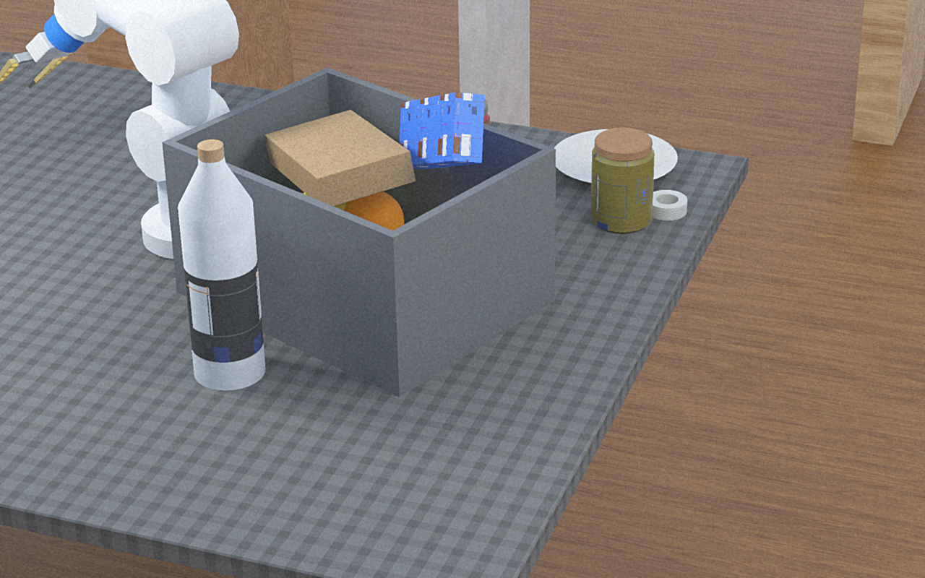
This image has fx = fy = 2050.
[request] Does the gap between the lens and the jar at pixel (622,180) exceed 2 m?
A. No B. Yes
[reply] B.
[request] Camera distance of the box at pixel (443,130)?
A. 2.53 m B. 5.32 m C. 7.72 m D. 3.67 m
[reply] A.
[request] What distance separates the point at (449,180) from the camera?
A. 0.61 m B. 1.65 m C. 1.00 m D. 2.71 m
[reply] D.
